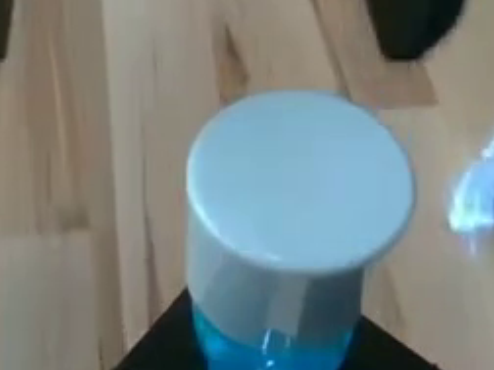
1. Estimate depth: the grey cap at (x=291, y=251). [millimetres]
58 millimetres
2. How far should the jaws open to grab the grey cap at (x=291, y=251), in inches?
0.8 inches
